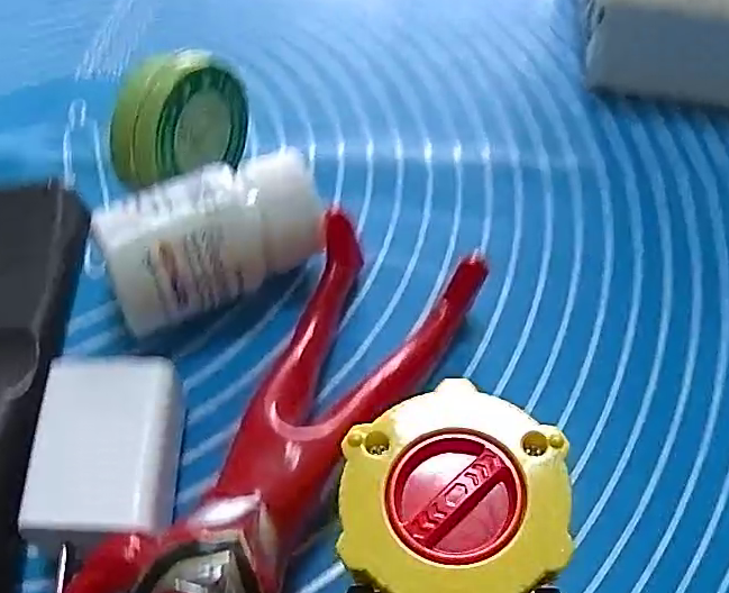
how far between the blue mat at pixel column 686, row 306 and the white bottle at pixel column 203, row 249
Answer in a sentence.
It's about 14.5 cm.
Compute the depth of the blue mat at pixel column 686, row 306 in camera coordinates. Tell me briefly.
Maybe 24.7 cm.
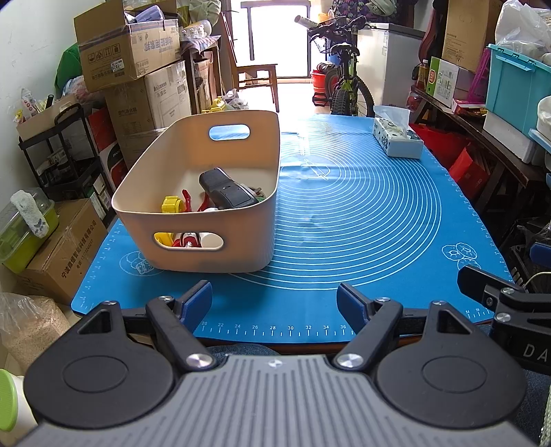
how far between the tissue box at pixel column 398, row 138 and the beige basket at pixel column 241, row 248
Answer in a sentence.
It's about 44.8 cm.
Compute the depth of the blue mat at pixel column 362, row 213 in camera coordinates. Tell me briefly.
Maybe 40.4 cm.
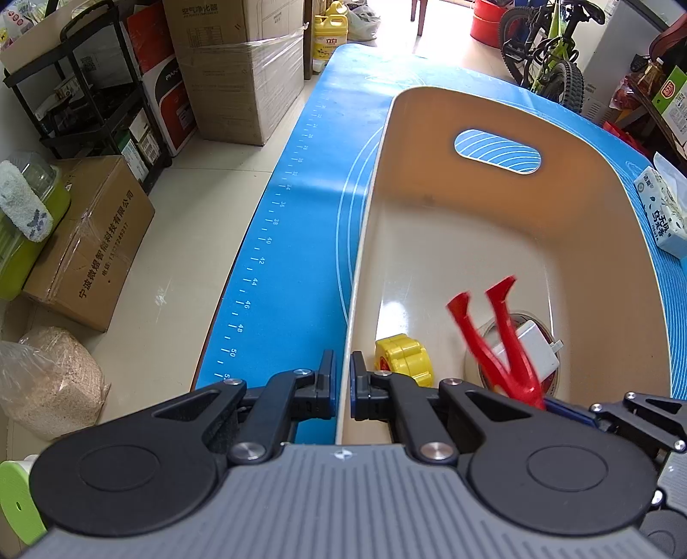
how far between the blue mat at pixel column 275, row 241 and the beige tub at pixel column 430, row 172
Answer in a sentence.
It's about 14.6 cm.
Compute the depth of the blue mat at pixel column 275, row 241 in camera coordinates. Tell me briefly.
Maybe 26.5 cm.
